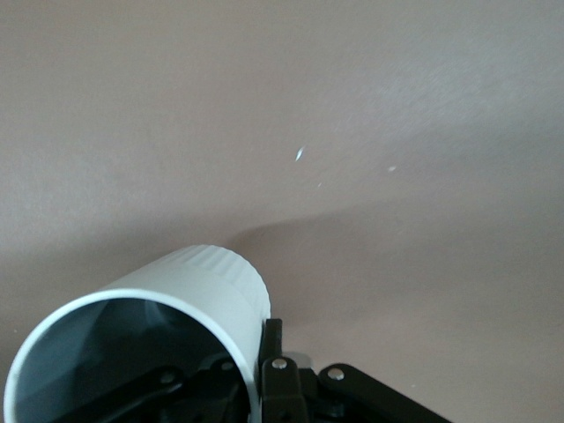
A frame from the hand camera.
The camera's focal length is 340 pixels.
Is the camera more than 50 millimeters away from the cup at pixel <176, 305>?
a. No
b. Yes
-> b. Yes
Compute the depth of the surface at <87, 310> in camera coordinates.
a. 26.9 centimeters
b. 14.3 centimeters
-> b. 14.3 centimeters
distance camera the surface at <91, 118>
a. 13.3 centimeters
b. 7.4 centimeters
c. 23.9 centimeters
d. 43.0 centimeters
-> c. 23.9 centimeters
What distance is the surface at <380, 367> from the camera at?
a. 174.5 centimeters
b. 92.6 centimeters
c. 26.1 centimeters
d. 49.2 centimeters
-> c. 26.1 centimeters
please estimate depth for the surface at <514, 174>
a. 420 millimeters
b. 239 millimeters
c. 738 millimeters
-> b. 239 millimeters
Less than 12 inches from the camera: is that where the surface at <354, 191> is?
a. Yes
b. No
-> a. Yes
